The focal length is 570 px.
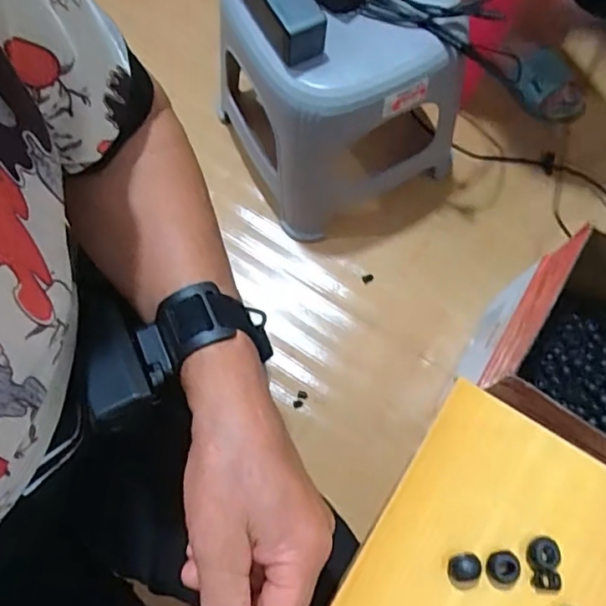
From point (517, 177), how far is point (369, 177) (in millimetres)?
256

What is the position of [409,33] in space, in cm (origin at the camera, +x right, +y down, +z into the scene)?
(12.3, -31.0, 64.4)

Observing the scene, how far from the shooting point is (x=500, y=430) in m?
0.338

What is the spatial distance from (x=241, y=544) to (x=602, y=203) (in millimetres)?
832

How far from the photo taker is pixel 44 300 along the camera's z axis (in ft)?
0.839

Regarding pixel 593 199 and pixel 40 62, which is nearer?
pixel 40 62

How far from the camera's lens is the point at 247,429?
0.278 metres

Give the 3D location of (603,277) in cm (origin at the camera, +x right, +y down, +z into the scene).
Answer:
(32.6, -2.7, 60.2)

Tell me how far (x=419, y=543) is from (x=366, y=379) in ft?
1.862

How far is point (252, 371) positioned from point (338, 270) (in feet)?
1.958

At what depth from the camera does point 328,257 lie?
0.885 m

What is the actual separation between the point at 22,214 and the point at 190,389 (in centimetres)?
11.1

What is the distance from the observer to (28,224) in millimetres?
241

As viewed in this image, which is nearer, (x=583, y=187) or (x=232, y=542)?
(x=232, y=542)

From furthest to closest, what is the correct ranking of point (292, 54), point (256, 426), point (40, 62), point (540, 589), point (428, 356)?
point (428, 356) → point (292, 54) → point (540, 589) → point (256, 426) → point (40, 62)

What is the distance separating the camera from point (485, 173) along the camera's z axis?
36.00 inches

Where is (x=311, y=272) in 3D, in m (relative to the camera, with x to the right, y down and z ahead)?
(0.015, -0.047, 0.884)

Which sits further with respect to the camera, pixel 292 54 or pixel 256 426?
pixel 292 54

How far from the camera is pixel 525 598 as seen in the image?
0.315m

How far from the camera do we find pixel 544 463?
0.335 metres

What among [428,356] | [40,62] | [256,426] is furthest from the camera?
[428,356]

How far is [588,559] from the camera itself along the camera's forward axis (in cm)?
32.1

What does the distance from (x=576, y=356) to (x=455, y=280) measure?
0.782 ft
